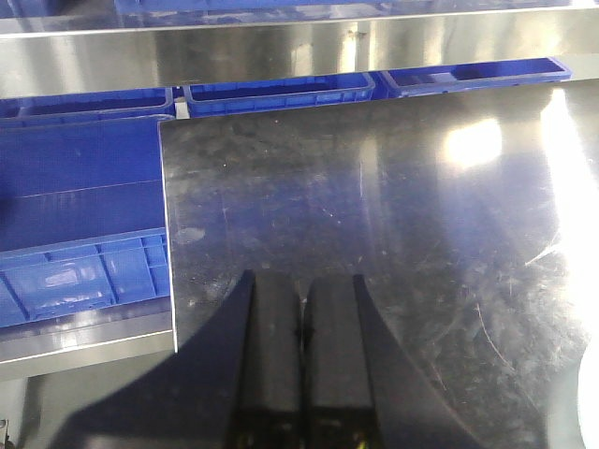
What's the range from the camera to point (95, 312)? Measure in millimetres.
779

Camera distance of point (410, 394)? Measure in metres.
0.075

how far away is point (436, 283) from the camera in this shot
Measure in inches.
14.2

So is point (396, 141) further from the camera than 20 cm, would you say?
Yes.

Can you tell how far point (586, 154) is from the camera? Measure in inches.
20.0

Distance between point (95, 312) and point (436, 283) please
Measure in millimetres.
616

